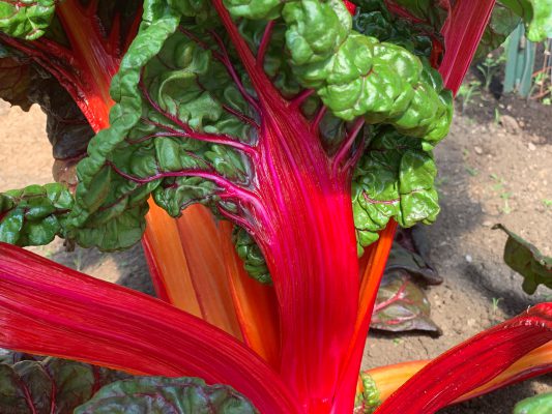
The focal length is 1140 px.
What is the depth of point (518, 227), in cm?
104.8
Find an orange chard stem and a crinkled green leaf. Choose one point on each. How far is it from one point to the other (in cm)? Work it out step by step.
Orange chard stem: at (252, 303), depth ≈ 81.5 cm
Crinkled green leaf: at (393, 185), depth ≈ 75.4 cm
Gap across the image ≈ 12.6 cm
Depth gap = 81.5 − 75.4 = 6.1 cm
Total distance = √(gap across the image² + depth gap²) = √(12.6² + 6.1²) = 14.0 cm
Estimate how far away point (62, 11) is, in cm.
77.1
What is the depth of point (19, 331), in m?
0.70
